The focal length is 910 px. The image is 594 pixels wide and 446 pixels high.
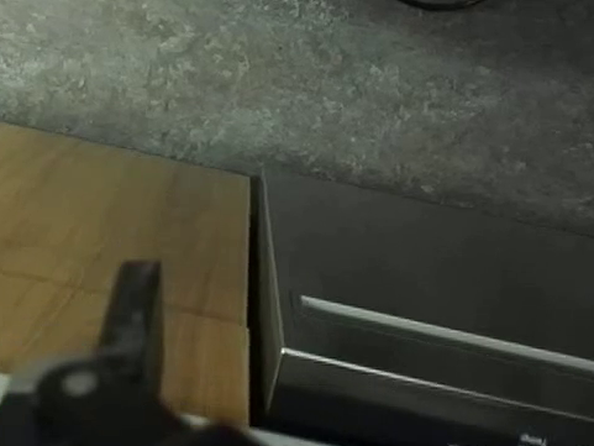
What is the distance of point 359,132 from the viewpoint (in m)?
1.320

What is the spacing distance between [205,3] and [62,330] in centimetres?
82.8

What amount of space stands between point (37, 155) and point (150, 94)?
30.3cm

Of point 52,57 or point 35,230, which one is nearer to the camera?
point 35,230

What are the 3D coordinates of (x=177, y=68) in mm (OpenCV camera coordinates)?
(-173, -222, 1285)

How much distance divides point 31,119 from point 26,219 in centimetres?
59.4

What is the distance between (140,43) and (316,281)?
2.458 feet

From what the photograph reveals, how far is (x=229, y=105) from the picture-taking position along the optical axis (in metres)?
1.301

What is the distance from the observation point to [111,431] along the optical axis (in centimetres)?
10.2

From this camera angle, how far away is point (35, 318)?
0.537 meters

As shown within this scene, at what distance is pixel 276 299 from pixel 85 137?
0.811 m

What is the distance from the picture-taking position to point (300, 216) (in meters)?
0.830

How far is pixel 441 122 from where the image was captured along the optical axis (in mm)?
1322

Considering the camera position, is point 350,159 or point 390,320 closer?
point 390,320

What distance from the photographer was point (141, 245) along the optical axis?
2.464 feet

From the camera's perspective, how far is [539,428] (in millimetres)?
483

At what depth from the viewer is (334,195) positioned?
39.23 inches

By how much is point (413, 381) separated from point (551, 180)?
937mm

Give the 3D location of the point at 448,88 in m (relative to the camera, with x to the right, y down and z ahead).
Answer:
(0.215, -0.194, 1.309)

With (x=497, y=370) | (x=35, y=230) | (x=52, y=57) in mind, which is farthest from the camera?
(x=52, y=57)

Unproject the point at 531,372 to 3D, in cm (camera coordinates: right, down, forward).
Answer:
(13.4, 8.5, 53.8)

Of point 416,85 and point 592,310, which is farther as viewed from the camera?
point 416,85

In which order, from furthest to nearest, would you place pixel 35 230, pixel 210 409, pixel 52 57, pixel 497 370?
pixel 52 57 > pixel 35 230 > pixel 497 370 > pixel 210 409
